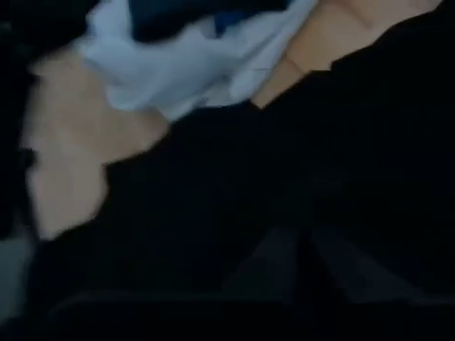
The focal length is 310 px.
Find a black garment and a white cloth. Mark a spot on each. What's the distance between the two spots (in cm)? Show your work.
Black garment: pixel (160, 17), depth ~ 26.4 cm
White cloth: pixel (188, 72), depth ~ 27.9 cm
Gap across the image ~ 4.8 cm
Depth gap = 27.9 - 26.4 = 1.5 cm
Total distance = sqrt(gap across the image**2 + depth gap**2) = sqrt(4.8**2 + 1.5**2) = 5.0 cm
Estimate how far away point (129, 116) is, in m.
0.36
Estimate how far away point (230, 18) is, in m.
0.28
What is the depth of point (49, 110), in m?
0.42
